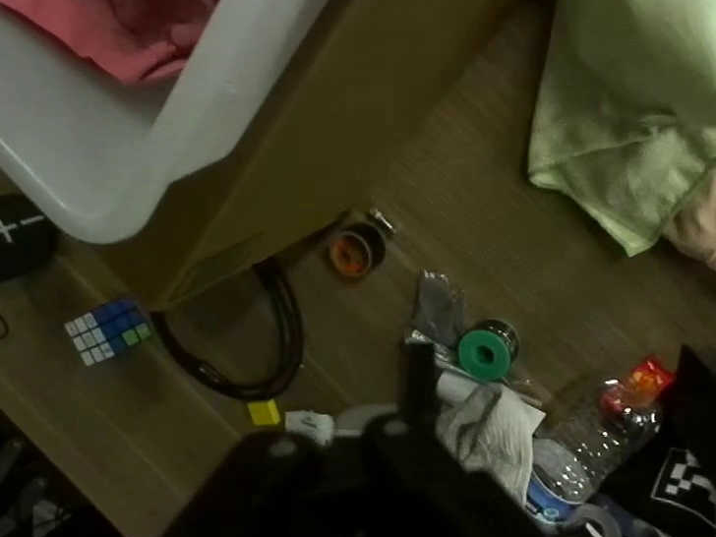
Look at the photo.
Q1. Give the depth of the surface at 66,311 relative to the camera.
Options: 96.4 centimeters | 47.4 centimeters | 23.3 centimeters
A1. 96.4 centimeters

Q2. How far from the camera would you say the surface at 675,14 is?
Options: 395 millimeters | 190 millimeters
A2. 395 millimeters

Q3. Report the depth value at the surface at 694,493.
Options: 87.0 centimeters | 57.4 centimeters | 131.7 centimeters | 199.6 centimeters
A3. 57.4 centimeters

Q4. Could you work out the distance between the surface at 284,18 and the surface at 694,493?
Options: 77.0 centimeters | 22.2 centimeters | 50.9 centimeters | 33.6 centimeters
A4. 50.9 centimeters

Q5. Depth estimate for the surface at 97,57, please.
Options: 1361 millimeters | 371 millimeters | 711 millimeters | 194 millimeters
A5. 371 millimeters

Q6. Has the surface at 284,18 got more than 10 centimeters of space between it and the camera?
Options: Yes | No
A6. Yes

